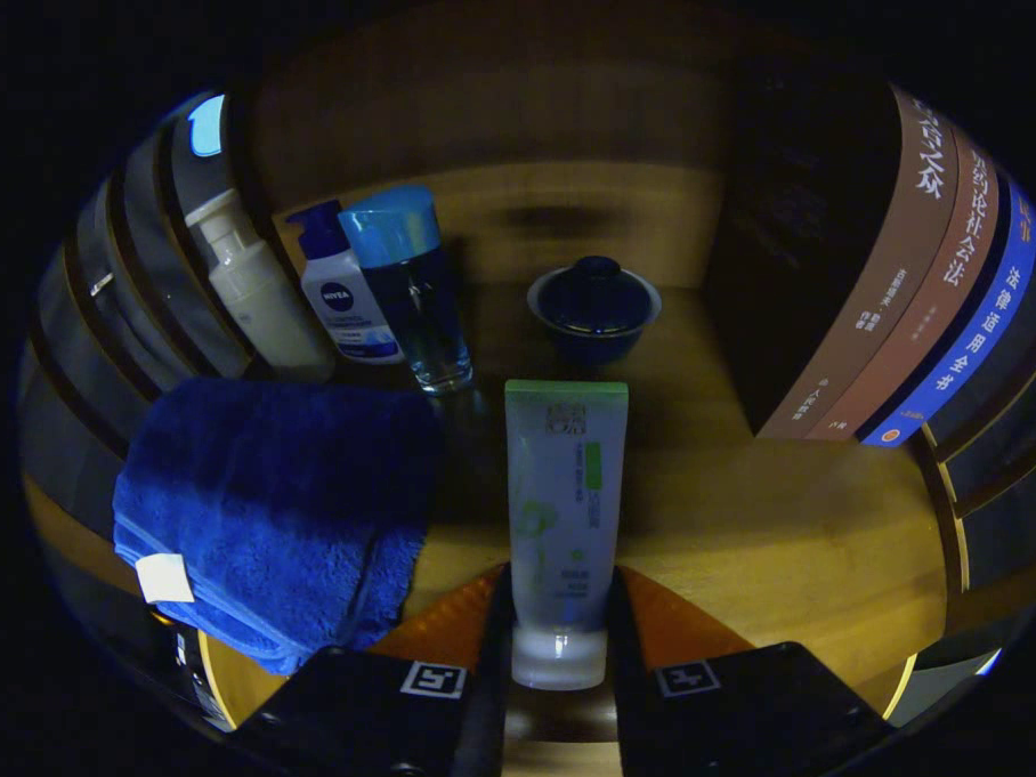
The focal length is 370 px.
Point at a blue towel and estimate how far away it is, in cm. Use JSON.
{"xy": [280, 514], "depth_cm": 10.6}
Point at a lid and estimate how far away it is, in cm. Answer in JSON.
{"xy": [593, 307], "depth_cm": 18.0}
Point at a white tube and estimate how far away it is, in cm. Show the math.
Pixel: (563, 514)
Opposite edges: (510, 535), (617, 535)
Size in the image = 617 − 510 = 107 px
Actual size ≈ 3.3 cm
Distance = focal length × actual size / size in the image = 370 × 3.3 / 107 = 11.4 cm
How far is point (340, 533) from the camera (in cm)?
10.8
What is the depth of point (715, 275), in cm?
24.7
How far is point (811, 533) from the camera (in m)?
0.16
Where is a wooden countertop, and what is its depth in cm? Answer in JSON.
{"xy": [795, 536], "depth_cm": 15.6}
